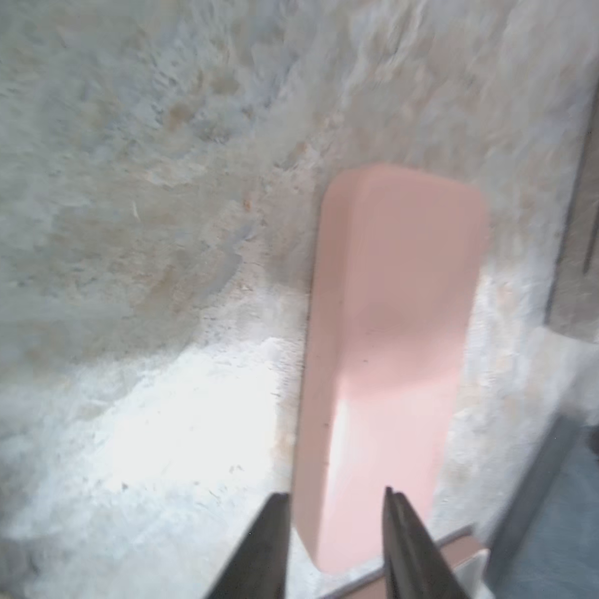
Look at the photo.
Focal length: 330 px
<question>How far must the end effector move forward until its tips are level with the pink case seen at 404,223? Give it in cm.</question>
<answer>5.6 centimeters.</answer>
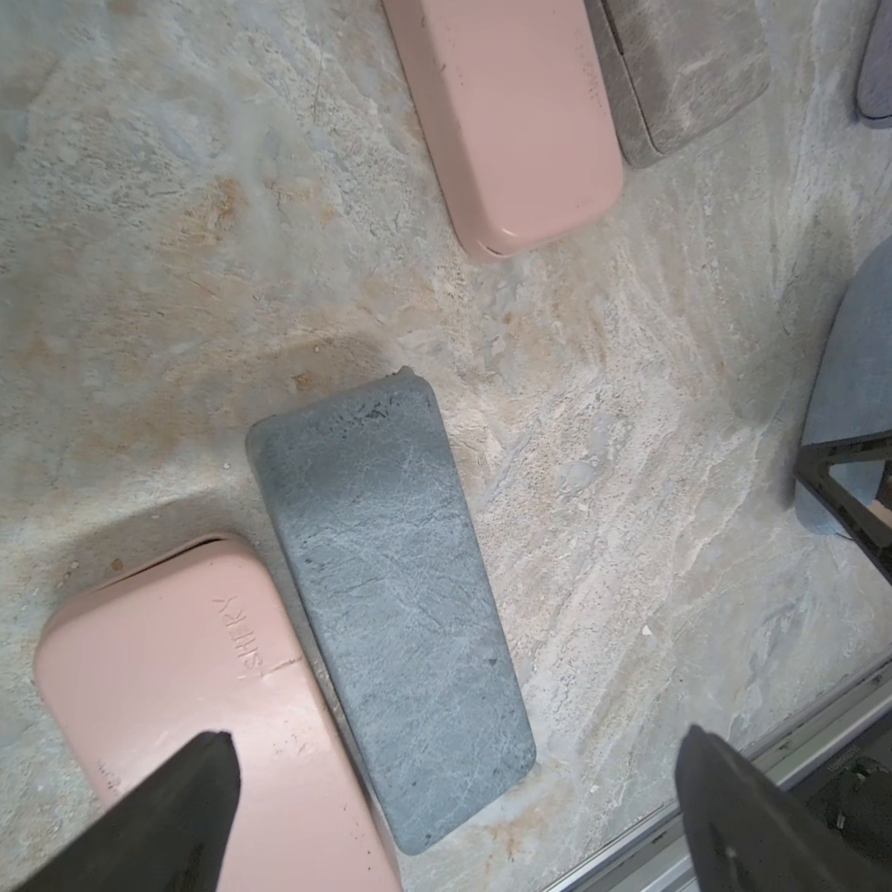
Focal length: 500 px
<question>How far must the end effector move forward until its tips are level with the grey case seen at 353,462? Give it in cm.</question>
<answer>8.5 centimeters.</answer>
